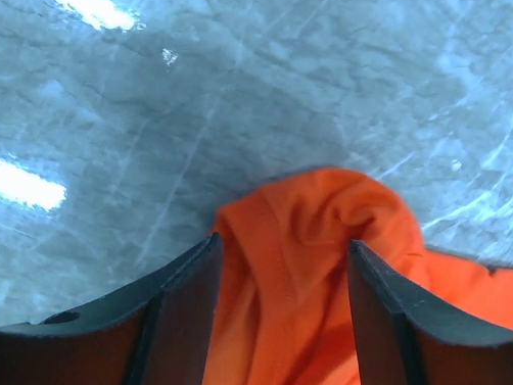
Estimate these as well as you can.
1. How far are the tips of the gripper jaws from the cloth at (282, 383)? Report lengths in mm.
Around 99 millimeters.
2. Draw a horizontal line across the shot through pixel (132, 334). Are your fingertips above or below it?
Above.
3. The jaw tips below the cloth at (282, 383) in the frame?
No.
